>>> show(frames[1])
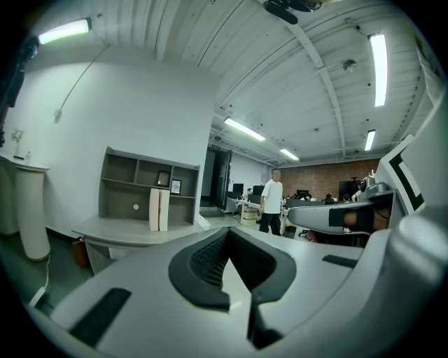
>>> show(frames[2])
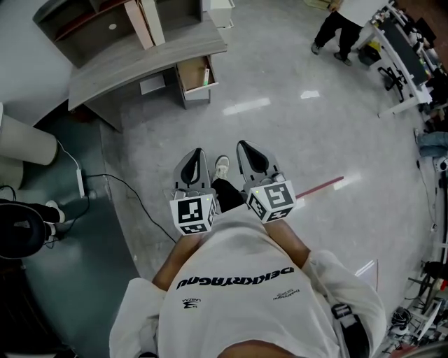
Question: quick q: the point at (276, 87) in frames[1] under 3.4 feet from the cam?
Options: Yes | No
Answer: No

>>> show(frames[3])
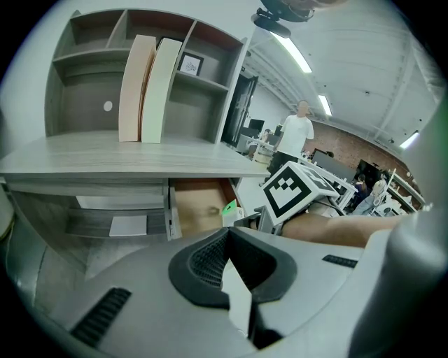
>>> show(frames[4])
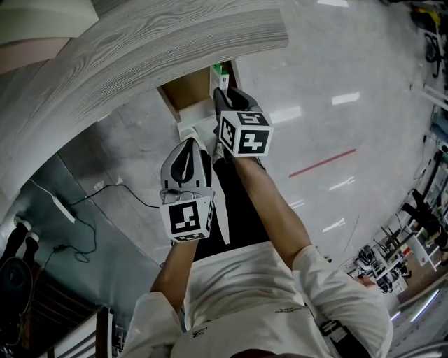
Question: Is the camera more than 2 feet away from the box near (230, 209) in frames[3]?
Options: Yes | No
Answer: No

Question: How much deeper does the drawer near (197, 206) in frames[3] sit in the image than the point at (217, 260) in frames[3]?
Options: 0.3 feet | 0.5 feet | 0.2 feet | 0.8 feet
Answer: 0.8 feet

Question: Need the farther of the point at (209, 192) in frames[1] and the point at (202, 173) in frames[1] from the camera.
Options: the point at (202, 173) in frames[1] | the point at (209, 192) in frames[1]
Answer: the point at (209, 192) in frames[1]

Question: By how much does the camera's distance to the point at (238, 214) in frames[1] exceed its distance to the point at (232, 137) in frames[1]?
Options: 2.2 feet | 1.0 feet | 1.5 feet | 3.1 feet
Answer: 2.2 feet

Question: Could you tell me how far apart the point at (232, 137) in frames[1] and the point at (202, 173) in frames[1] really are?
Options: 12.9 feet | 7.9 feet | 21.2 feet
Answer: 7.9 feet

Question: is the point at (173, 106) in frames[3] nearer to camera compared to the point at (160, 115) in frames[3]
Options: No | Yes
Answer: No

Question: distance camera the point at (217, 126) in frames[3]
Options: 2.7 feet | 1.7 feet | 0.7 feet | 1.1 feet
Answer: 1.7 feet

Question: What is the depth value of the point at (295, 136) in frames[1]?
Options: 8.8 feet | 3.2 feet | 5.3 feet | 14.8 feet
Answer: 8.8 feet

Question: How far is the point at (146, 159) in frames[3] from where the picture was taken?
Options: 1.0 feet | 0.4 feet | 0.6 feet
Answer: 0.6 feet

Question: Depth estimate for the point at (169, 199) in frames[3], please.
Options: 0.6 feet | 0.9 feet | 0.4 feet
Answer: 0.9 feet

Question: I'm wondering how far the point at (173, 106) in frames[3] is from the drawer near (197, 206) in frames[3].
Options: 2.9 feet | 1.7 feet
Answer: 1.7 feet

